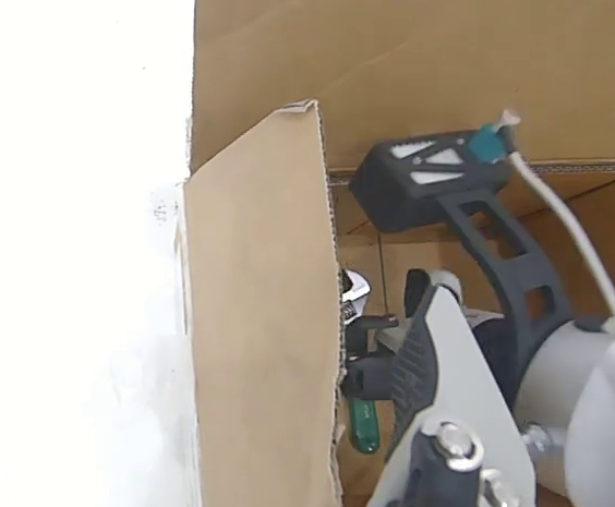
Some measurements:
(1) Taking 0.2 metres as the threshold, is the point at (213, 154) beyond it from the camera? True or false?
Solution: true
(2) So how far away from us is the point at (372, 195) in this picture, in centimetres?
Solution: 29.4 centimetres
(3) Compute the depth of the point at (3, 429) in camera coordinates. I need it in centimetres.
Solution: 38.2 centimetres
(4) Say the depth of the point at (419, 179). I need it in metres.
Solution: 0.278 metres
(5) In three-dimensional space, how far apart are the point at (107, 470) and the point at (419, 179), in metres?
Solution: 0.330 metres
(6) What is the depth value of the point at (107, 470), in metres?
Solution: 0.403 metres
